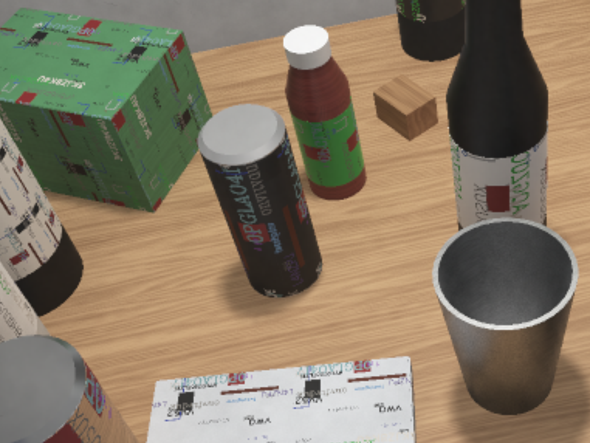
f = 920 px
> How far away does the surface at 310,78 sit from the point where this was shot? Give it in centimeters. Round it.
About 62 cm.
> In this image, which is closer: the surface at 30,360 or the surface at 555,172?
The surface at 30,360.
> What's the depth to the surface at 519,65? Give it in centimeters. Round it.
About 50 cm.
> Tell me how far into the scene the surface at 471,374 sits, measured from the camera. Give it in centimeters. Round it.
About 52 cm.
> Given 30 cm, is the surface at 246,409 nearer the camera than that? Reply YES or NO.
NO.
